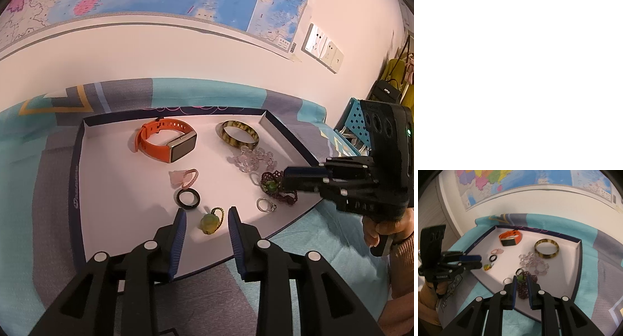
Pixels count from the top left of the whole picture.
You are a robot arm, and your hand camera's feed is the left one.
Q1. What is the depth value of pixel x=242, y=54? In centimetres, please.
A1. 27.3

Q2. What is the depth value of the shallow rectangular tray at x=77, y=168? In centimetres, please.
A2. 12.5

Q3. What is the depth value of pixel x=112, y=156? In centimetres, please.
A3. 16.6

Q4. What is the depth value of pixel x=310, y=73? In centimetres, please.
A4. 37.5

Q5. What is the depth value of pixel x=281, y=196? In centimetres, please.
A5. 18.7

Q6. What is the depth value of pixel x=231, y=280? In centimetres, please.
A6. 11.7

